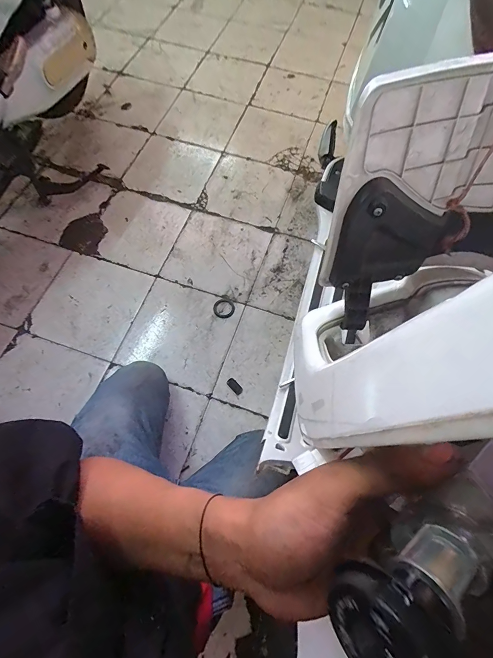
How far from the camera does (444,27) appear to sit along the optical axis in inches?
16.93

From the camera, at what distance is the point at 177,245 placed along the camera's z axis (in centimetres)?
105.1

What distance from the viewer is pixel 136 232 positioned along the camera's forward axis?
3.508ft

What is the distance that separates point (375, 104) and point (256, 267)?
2.565 ft

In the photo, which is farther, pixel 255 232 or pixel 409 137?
pixel 255 232

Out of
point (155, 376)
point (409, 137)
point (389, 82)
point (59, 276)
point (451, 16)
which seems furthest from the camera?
point (59, 276)

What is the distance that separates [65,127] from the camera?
1197mm

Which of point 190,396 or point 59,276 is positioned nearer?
point 190,396

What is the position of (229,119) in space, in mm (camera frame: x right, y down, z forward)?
(-69, -848, 1300)

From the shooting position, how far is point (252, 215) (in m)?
1.12

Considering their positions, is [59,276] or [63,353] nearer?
[63,353]

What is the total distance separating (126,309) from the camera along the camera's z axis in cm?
97.5

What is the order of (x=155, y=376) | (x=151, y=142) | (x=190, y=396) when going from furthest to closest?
1. (x=151, y=142)
2. (x=190, y=396)
3. (x=155, y=376)

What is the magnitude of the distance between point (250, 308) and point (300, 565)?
843 millimetres

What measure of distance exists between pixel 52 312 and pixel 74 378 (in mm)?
214

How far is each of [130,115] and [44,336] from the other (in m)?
1.04

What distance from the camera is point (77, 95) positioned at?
116.7 cm

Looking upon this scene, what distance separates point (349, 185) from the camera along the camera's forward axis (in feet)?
0.96

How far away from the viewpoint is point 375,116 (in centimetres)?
26.6

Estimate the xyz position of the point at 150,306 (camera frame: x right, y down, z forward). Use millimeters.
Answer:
(-296, -69, 983)

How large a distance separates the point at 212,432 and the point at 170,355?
245mm

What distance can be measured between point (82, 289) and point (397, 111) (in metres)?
0.95

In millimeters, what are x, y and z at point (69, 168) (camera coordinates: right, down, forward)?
(-677, -611, 1221)
